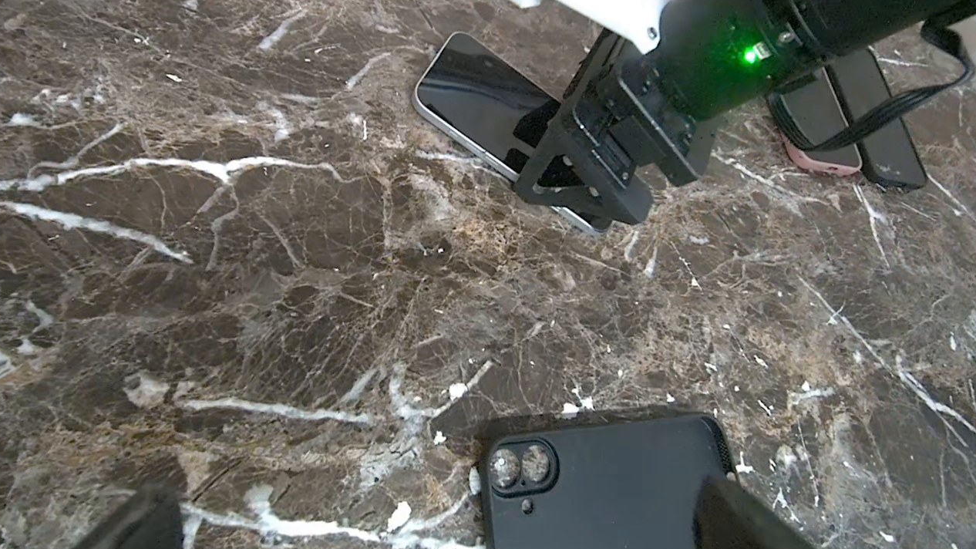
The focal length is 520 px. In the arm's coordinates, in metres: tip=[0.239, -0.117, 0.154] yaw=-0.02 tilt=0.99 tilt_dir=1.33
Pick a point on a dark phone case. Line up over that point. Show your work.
Dark phone case: pixel (601, 547)
Where the gripper would land: (319, 518)
Gap right in the picture ≈ 0.136 m
Gap up in the picture ≈ -0.012 m
Picture right, in the arm's axes = (cos(yaw), sin(yaw)) = (cos(-0.02), sin(-0.02)) = (1.000, -0.020)
Picture up, in the arm's axes = (-sin(yaw), cos(yaw)) = (0.020, 1.000)
Move = gap right × picture right + gap up × picture up = 0.136 × (1.000, -0.020) + (-0.012) × (0.020, 1.000) = (0.136, -0.015) m
New position = tip + move = (0.239, -0.117) + (0.136, -0.015) = (0.375, -0.132) m
Length of the move = √(0.136² + (-0.015)²) = 0.137 m
Lined up already (within 0.02 m)? 0.137 ≥ 0.02, so no
